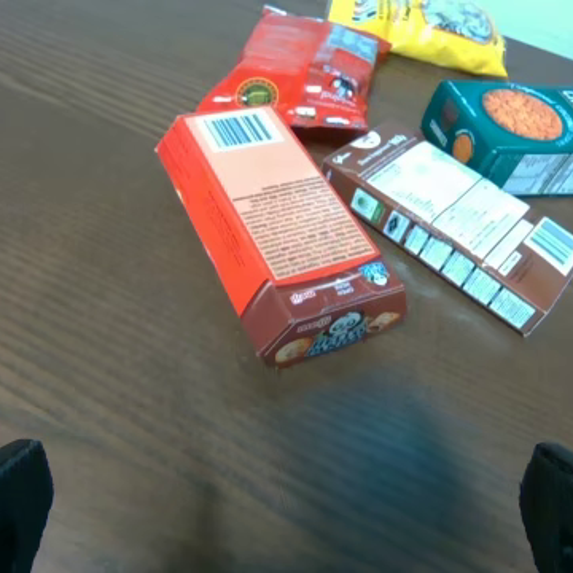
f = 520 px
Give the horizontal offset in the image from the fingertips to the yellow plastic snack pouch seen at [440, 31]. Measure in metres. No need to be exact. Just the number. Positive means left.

-0.13

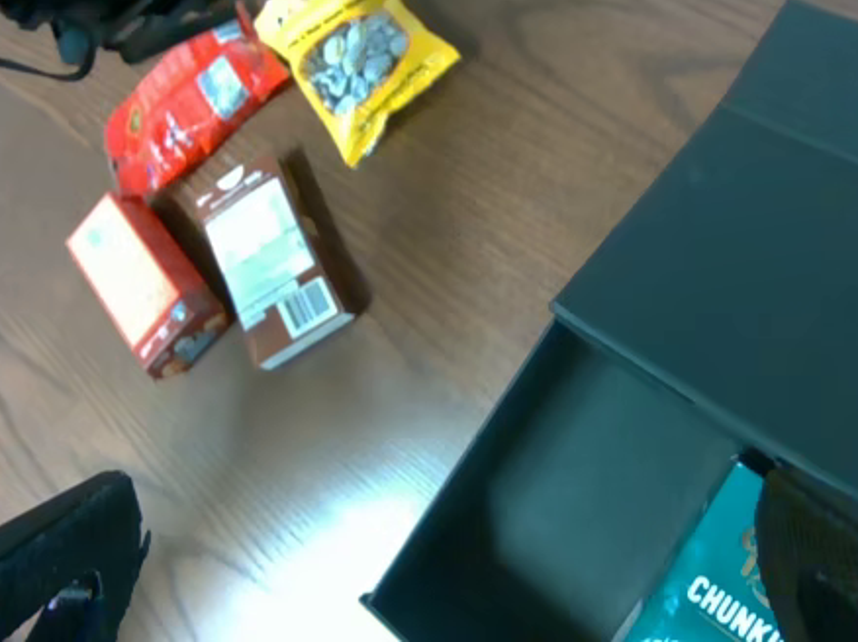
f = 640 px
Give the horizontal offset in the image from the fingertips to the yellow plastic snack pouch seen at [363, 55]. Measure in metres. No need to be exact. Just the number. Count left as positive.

0.06

